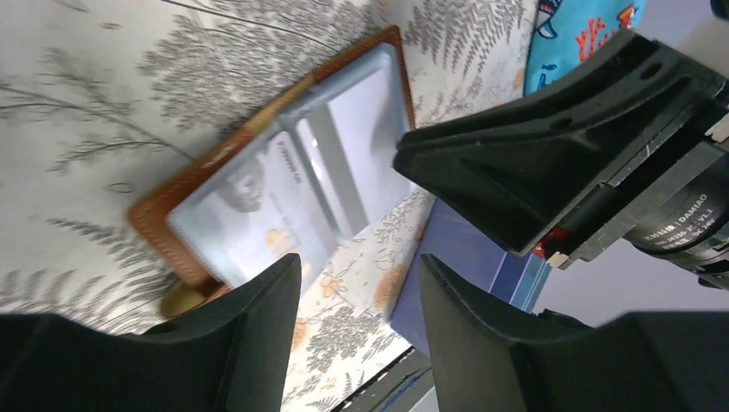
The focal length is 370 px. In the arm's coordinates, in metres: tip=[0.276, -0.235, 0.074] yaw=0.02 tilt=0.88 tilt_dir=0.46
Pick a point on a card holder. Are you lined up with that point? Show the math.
Card holder: pixel (178, 231)
Where the gripper would land if it went straight down: (284, 211)
Gap right in the picture ≈ -0.049 m
Gap up in the picture ≈ 0.013 m, ignoring height (the point only appears below the landing spot because of the viewpoint)
Picture right, in the arm's axes = (cos(yaw), sin(yaw)) = (cos(0.02), sin(0.02)) = (1.000, 0.020)
Picture up, in the arm's axes = (-sin(yaw), cos(yaw)) = (-0.020, 1.000)
Move = gap right × picture right + gap up × picture up = -0.049 × (1.000, 0.020) + 0.013 × (-0.020, 1.000) = (-0.049, 0.012) m
Target = tip + move = (0.276, -0.235) + (-0.049, 0.012) = (0.227, -0.223) m
Distance to move = √((-0.049)² + 0.012²) = 0.050 m
Lined up (within 0.02 m)? 0.050 ≥ 0.02, so no
